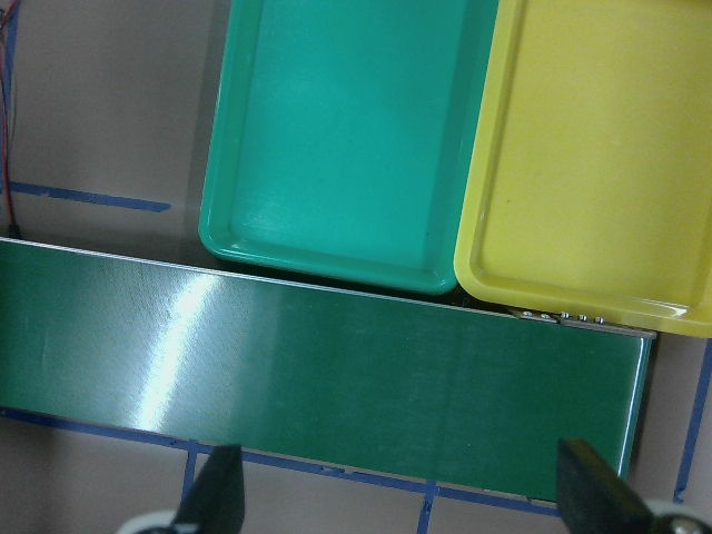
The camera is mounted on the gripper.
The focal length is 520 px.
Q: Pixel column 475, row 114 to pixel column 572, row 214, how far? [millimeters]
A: Approximately 131 millimeters.
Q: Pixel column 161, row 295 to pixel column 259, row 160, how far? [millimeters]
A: Approximately 158 millimeters.
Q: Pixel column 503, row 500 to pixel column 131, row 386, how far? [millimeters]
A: Approximately 369 millimeters.
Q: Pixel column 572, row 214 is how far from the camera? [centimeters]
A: Around 48.6 centimeters.
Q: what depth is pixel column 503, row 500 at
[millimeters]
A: Roughly 512 millimeters.
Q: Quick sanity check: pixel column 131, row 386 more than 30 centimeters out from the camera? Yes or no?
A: Yes
